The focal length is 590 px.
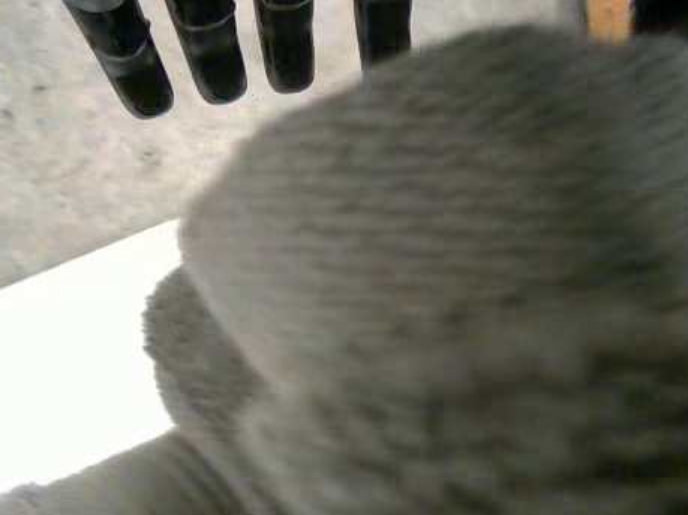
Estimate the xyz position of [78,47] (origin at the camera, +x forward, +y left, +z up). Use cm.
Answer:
(61.8, 26.5, 21.2)

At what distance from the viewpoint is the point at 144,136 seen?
66.6cm

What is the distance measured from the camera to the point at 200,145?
70.7 cm

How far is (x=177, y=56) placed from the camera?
68.1 cm

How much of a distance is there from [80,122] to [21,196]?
95 mm

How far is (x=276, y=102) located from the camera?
0.769 meters

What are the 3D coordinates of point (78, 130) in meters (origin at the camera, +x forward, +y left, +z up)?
(0.624, 0.268, 0.129)

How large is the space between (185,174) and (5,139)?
179mm

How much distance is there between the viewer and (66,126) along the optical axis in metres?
0.617

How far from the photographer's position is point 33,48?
1.949 ft

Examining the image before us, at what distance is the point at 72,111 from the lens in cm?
62.0

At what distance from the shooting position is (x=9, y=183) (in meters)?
0.590

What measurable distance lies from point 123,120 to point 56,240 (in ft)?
0.473

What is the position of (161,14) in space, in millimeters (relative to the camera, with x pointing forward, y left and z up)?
(666, 199, 267)

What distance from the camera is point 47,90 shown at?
23.78 inches
